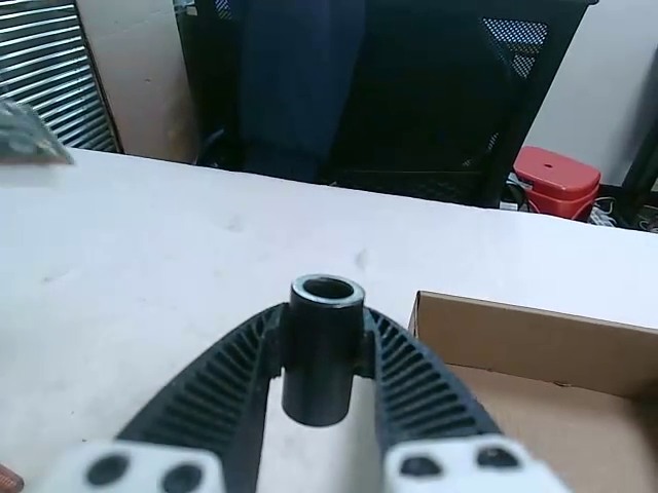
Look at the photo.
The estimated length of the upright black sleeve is four centimetres.
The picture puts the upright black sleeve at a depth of twelve centimetres.
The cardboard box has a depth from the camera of twenty-seven centimetres.
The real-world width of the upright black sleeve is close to two centimetres.
